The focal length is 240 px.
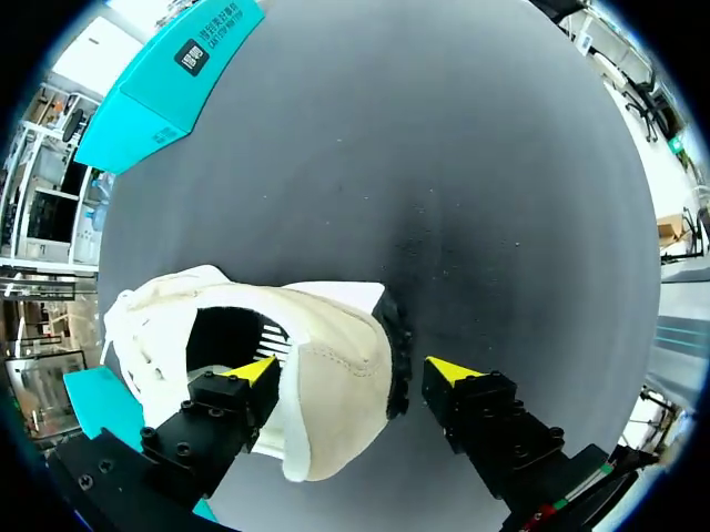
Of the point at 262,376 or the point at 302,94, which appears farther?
the point at 302,94

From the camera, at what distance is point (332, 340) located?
0.273 feet

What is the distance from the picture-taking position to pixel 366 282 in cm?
16.5

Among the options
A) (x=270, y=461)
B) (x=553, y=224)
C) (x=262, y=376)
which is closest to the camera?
(x=262, y=376)

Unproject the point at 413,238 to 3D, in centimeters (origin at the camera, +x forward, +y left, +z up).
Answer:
(16.1, -4.2, 2.3)

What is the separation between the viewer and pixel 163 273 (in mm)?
210

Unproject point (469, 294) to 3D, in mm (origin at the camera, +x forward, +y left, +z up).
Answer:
(151, -82, -16)

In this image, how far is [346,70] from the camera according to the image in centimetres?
18.1

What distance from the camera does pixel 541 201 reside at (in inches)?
5.55

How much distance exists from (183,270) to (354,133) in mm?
217

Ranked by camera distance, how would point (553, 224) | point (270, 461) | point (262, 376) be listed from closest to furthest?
point (262, 376) → point (553, 224) → point (270, 461)

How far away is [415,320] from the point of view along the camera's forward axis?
158 mm

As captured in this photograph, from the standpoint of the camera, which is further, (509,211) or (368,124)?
(368,124)

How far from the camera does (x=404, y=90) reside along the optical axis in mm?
168

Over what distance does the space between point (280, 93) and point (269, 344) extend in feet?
0.82

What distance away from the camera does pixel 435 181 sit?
6.29 inches

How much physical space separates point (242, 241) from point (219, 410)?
0.519ft

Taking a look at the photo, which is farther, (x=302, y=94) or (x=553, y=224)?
(x=302, y=94)

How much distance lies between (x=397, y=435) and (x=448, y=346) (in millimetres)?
85

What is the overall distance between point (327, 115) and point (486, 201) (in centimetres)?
15.6

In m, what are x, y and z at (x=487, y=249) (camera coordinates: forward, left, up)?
(0.150, -0.097, 0.016)

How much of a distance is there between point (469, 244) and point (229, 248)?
19.9 centimetres

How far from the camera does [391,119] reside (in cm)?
16.9
